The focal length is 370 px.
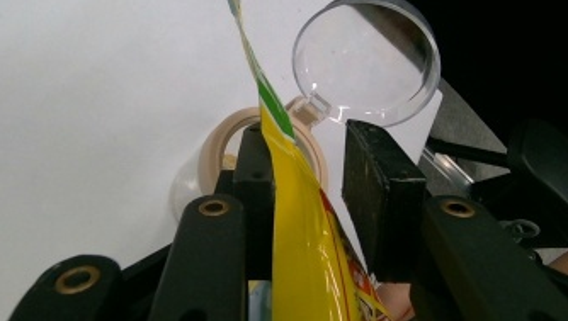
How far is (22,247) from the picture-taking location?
0.223 metres

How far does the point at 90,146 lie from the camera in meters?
0.257

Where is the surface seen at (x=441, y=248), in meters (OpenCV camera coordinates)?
(0.028, 0.016, 0.067)

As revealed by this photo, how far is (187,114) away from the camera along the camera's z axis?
30.0 cm

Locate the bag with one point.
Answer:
(298, 265)

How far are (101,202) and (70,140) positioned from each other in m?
0.049

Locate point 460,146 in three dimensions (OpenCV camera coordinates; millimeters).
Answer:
(658, -51, 1391)

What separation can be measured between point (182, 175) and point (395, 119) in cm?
16.2

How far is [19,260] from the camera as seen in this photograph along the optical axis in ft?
0.721

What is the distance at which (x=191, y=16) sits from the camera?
12.96 inches

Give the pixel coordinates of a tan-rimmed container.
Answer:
(218, 141)

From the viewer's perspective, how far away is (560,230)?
376 mm

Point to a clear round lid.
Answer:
[366,56]

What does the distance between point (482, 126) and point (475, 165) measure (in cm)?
17.1

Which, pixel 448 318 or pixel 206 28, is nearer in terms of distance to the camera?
pixel 448 318

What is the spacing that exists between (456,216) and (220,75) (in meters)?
0.282

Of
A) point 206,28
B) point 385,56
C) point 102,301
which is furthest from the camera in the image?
point 206,28

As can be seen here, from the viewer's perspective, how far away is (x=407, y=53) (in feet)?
0.628

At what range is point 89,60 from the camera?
10.78 inches

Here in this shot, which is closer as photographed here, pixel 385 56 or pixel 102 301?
pixel 102 301
